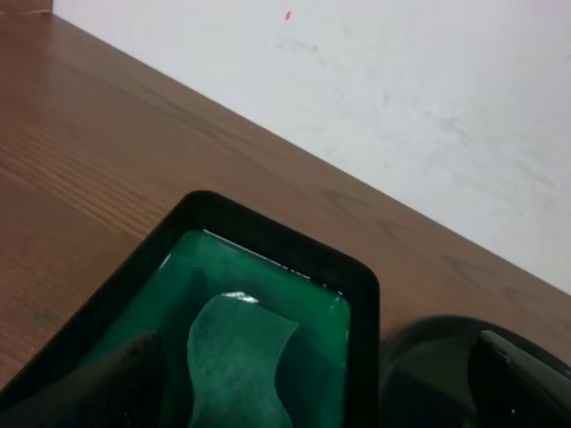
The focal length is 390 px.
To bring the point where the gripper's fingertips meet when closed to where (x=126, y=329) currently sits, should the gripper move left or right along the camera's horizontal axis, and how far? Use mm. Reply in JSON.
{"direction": "left", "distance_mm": 110}

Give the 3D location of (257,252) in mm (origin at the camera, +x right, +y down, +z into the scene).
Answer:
(-25, 36, 360)

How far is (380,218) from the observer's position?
53.9 cm

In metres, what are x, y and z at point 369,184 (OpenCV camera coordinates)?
(0.135, -0.046, 0.611)

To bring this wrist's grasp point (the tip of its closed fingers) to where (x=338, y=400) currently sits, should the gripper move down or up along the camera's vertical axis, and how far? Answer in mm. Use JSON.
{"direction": "down", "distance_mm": 101}

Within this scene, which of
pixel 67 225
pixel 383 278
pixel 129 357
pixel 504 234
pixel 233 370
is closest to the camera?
pixel 129 357

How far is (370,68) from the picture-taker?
20.96 inches

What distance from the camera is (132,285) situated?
0.272 metres

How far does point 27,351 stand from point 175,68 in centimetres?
48.9

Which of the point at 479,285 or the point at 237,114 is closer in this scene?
the point at 479,285

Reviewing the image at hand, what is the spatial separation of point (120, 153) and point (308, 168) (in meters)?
0.257

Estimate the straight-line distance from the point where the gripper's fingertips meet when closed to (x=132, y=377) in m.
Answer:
0.041

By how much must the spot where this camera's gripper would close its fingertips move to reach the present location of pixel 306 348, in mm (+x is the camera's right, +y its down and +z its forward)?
(9, 72, 208)

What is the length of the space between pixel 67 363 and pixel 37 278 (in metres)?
0.083

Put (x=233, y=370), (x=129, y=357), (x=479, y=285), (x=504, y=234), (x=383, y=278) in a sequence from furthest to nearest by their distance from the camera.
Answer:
(x=504, y=234) → (x=479, y=285) → (x=383, y=278) → (x=233, y=370) → (x=129, y=357)

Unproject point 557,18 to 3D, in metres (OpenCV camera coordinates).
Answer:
(0.336, -0.242, 0.446)

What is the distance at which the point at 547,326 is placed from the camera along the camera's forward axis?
0.495 m

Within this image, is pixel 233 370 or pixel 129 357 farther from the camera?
pixel 233 370

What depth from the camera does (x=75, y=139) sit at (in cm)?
40.3

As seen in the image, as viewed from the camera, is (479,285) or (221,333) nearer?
(221,333)

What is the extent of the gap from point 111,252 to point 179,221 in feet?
0.182

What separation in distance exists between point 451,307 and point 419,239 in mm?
123

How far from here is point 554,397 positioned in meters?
0.060

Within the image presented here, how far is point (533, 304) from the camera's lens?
0.523 meters

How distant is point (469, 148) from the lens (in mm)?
541

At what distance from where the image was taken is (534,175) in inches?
20.94

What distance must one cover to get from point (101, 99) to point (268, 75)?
0.227 meters
